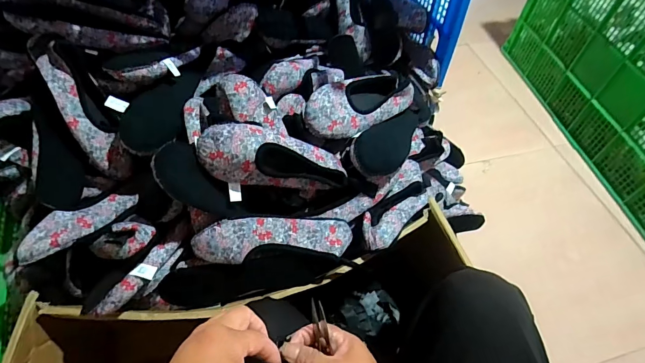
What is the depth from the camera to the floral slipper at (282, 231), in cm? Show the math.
Edges: (190, 245), (351, 232)
Real span parallel to the image plane ≈ 26.2 cm
Apparent span = √((351 - 190)² + (245 - 232)²) = 162 px
Focal length ≈ 370 px
Distance from the camera = focal length · real span / apparent span = 370 · 26.2 / 162 = 59.8 cm
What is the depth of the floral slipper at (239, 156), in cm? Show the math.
Edges: (195, 144), (344, 173)
Real span parallel to the image plane ≈ 25.4 cm
Apparent span = √((344 - 195)² + (173 - 144)²) = 152 px
Distance from the camera = focal length · real span / apparent span = 370 · 25.4 / 152 = 61.8 cm
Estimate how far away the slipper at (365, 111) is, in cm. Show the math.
Edges: (303, 117), (414, 93)
Real span parallel to the image plane ≈ 22.0 cm
Apparent span = √((414 - 303)² + (117 - 93)²) = 114 px
Distance from the camera = focal length · real span / apparent span = 370 · 22.0 / 114 = 71.4 cm
